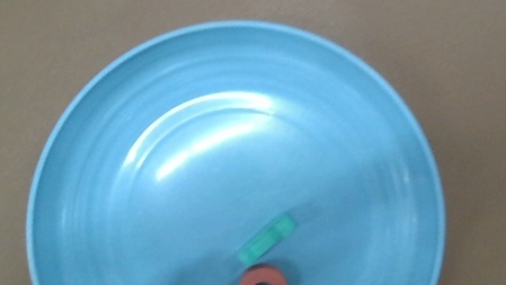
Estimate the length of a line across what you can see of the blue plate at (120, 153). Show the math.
Actual size ≈ 19.8 cm
Opposite edges: (27, 217), (444, 217)
Size in pixels = 444 − 27 = 417 px
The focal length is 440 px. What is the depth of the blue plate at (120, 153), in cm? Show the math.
Depth = focal length × actual size ÷ size in pixels = 440 × 19.8 ÷ 417 = 20.9 cm
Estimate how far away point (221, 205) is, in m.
0.228
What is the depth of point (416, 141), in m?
0.215
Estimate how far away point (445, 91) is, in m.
0.239
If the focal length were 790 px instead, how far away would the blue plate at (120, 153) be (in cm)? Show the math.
Depth = focal length × actual size ÷ size in pixels = 790 × 19.8 ÷ 417 = 37.5 cm
